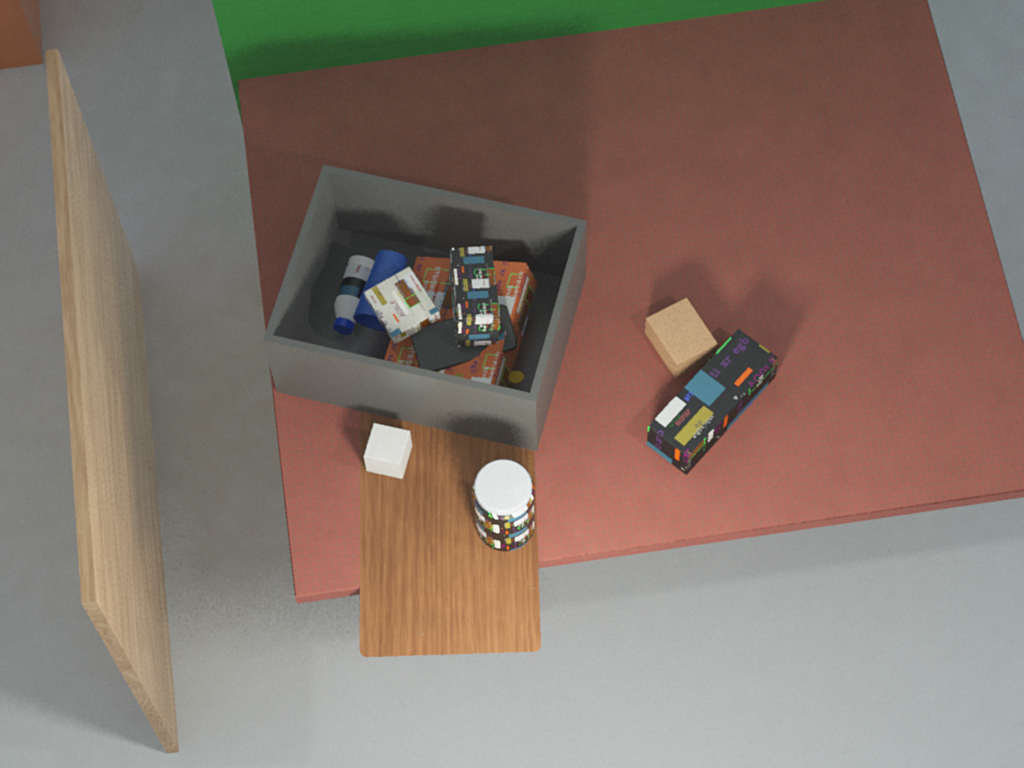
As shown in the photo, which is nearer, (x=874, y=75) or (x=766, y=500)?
(x=766, y=500)

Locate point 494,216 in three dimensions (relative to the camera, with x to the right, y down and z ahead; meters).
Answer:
(-0.026, -0.246, 3.233)

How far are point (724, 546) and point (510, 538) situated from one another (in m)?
0.784

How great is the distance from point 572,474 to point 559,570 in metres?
0.607

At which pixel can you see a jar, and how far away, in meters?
(504,505), 3.029 meters

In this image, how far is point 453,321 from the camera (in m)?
3.198

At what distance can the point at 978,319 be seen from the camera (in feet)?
10.837

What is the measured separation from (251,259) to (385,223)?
0.783m

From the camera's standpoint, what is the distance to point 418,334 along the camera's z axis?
125.90 inches

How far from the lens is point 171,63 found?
4.260 meters

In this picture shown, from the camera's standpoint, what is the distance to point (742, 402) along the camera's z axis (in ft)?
10.496

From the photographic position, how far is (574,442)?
3229mm

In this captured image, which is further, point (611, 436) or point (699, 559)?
point (699, 559)

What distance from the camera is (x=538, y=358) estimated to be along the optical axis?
129.43 inches

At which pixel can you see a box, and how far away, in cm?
(474, 296), 313.4 cm

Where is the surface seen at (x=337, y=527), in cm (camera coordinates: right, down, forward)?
(-25.2, 20.7, 317.9)

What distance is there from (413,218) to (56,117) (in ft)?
1.875

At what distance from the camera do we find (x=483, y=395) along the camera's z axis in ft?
10.164

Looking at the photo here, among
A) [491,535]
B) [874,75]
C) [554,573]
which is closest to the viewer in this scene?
[491,535]
